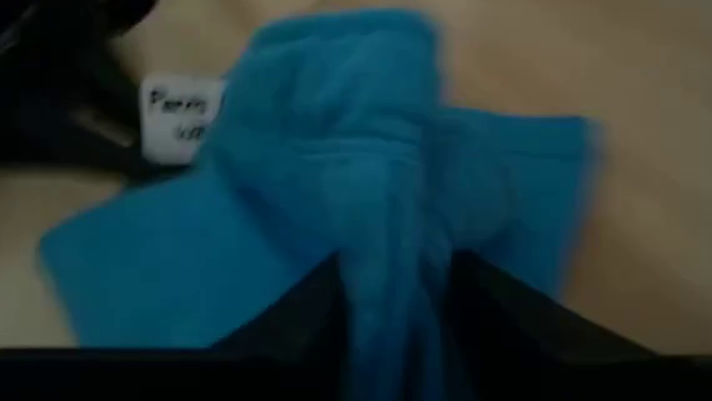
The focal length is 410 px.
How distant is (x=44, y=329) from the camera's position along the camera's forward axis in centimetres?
18.0

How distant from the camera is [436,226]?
11.4 centimetres

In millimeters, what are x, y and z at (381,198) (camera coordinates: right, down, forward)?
(7, -1, 108)

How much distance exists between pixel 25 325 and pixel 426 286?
0.19m

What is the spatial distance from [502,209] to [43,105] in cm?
17.0

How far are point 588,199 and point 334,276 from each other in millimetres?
95

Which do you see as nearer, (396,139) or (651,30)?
(396,139)

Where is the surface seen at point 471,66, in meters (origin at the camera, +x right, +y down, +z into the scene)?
(0.053, -0.061, 0.183)

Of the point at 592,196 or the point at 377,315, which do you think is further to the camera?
the point at 592,196

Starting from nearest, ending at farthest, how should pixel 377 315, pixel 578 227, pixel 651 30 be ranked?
pixel 377 315 → pixel 578 227 → pixel 651 30

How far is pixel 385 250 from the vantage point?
102 millimetres

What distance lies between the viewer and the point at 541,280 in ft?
0.40

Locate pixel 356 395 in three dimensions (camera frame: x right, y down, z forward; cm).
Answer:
(0.0, 4.6, 9.7)

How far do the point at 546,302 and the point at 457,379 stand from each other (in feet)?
0.14

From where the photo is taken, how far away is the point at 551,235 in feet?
0.42

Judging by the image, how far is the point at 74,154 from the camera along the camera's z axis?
16.3 cm

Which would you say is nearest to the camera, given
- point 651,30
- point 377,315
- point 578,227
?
point 377,315

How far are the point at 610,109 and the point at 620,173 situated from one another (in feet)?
0.10

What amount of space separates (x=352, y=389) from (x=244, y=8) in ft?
0.89

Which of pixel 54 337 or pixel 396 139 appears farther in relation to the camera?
pixel 54 337

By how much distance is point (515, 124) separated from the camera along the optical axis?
5.97 inches

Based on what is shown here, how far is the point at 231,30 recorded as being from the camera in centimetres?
27.3

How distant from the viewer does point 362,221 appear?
107 millimetres
